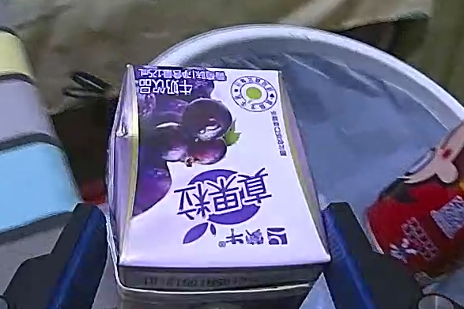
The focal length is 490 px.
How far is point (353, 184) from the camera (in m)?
0.353
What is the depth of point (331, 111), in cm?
36.4
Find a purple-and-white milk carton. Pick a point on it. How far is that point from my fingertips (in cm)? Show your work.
Where the fingertips would meet: at (214, 215), depth ≈ 13.1 cm
Purple-and-white milk carton: at (213, 226), depth ≈ 10.9 cm
Forward = object depth - fingertip depth = 10.9 - 13.1 = -2.2 cm
Right of the fingertips ≈ 0.0 cm
Down from the fingertips ≈ -0.3 cm
Total distance = √(forward² + right² + down²) = √((-2.2)² + 0.0² + (-0.3)²) = 2.2 cm
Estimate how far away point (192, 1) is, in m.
0.621
